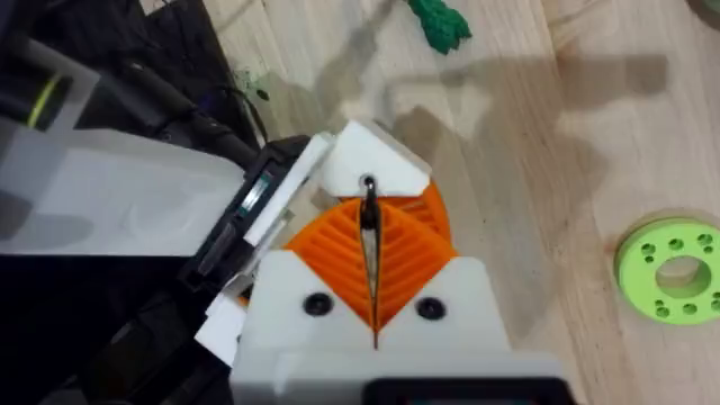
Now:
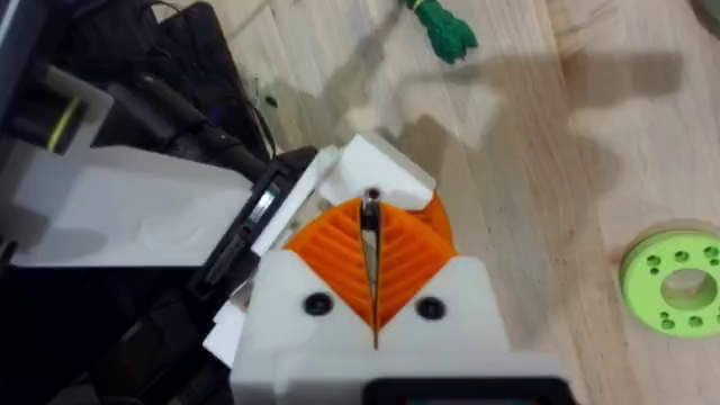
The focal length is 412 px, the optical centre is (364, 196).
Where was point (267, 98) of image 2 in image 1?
[258, 91]
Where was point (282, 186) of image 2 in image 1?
[276, 173]
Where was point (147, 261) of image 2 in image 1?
[139, 253]
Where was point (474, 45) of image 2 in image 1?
[467, 35]
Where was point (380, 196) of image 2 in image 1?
[376, 183]
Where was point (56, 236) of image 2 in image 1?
[40, 223]
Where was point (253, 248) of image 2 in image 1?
[246, 237]
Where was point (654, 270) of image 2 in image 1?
[648, 258]
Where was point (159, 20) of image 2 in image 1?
[146, 12]
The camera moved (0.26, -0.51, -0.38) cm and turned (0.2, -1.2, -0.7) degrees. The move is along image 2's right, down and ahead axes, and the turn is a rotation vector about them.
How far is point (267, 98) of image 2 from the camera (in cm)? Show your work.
In image 1: (258, 91)
Lens distortion: small
Without the rotation = (258, 91) rotated by (-0.2, 1.2, 0.7) degrees = (269, 92)
Disparity in y = 92 − 98 = -6 px, too small to triangulate
Depth ≈ 41.8 cm
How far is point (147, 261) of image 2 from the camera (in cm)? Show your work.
In image 1: (139, 253)
Lens distortion: small
Without the rotation = (139, 253) rotated by (-0.2, 1.2, 0.7) degrees = (149, 251)
Disparity in y = 251 − 261 = -10 px
Pixels from centre = 251 − 196 = 55 px
Depth = (focal length × move down − pixels from centre × move ahead) ÷ disparity = (412 × (-0.51) − 55 × (-0.38)) ÷ (-10) = (-210.12 − (-20.9)) ÷ (-10) = -189.22 ÷ (-10) = 18.9 cm
